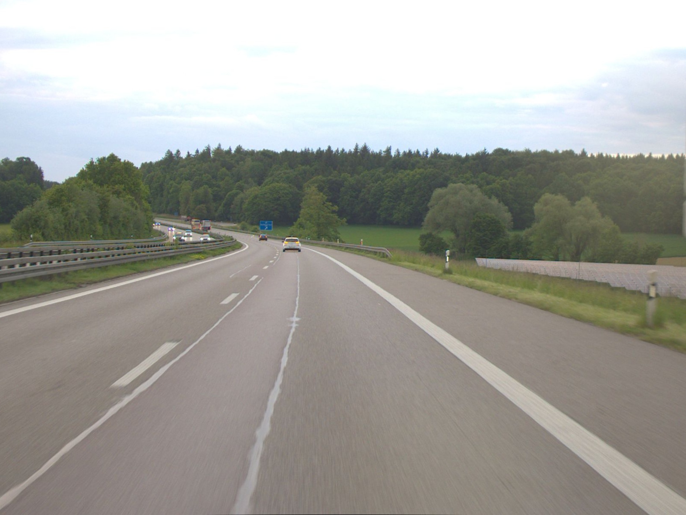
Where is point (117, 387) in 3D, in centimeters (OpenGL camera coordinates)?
(-224, -128, -1456)

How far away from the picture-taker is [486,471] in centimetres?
960

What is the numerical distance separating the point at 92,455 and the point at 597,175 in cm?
1761

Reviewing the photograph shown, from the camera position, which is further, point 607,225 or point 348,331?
point 607,225

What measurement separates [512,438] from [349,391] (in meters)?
3.48

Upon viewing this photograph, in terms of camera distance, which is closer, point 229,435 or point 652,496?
point 652,496

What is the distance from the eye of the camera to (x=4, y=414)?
12269mm

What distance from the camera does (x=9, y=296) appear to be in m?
32.2

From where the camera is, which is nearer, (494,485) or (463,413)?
(494,485)

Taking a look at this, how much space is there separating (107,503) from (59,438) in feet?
8.13

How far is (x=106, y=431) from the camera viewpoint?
11398mm

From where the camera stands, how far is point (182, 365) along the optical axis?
17199 millimetres

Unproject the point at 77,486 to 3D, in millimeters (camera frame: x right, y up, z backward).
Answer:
(-1590, -1361, -8803)

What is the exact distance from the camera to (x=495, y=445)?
1069 cm

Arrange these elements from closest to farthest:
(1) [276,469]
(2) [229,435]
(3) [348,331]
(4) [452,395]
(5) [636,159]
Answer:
(1) [276,469]
(2) [229,435]
(4) [452,395]
(3) [348,331]
(5) [636,159]

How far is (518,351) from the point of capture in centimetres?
1918

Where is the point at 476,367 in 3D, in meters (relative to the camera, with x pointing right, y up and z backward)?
(1.53, -1.26, -16.96)

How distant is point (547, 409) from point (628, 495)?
4.27 metres

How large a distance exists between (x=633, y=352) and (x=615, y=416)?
22.6ft

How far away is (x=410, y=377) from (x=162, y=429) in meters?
4.97

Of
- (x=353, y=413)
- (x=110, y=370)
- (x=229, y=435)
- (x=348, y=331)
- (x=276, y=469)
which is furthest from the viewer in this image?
(x=348, y=331)

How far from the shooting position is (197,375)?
51.7 ft

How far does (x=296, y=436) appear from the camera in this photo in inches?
432
